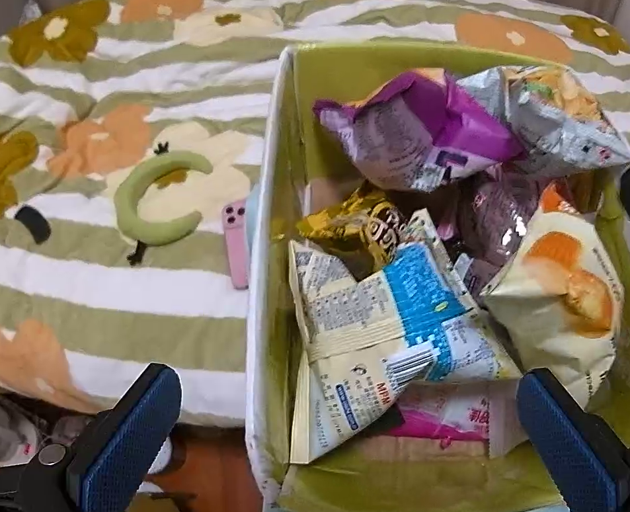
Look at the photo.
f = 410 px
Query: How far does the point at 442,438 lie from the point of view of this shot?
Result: 245 millimetres
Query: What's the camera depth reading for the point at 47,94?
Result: 733 millimetres
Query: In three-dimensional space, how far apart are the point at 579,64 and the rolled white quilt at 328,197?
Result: This photo doesn't show any rolled white quilt.
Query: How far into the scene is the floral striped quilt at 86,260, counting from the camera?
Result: 592 millimetres
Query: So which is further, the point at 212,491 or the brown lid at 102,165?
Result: I can't spot any brown lid.
